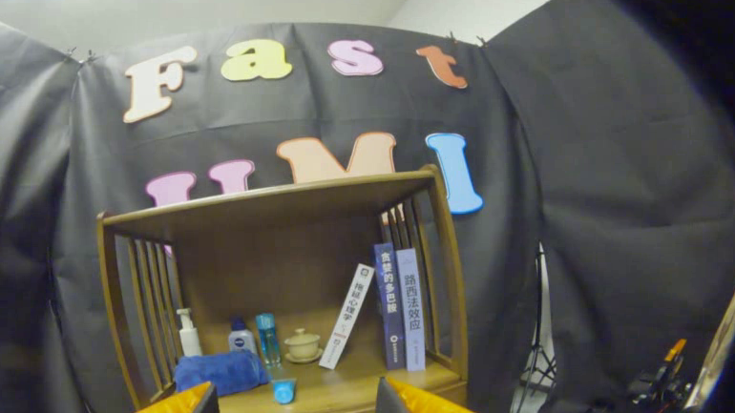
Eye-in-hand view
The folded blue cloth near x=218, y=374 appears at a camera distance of 16.5 inches.
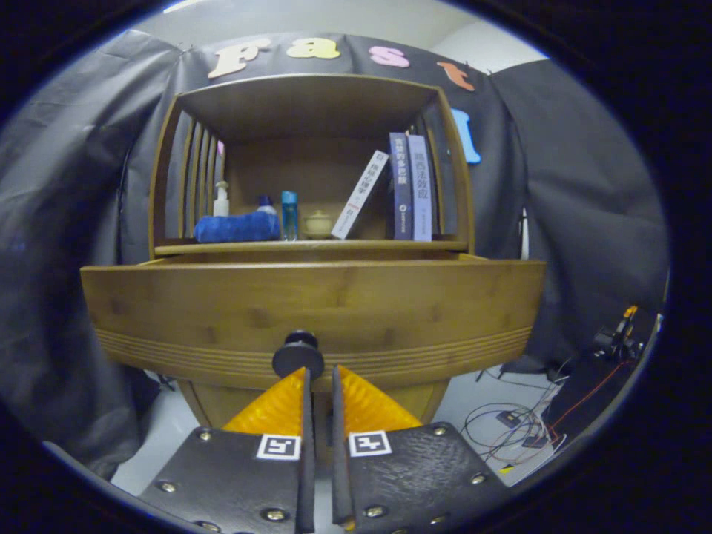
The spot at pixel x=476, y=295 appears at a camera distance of 6.0 inches.
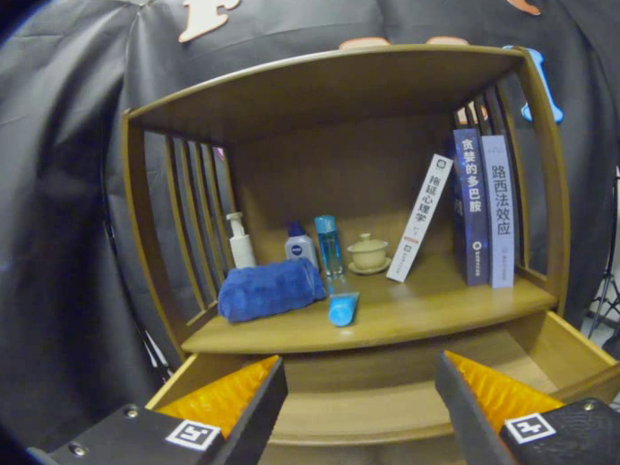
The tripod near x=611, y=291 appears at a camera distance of 28.3 inches.
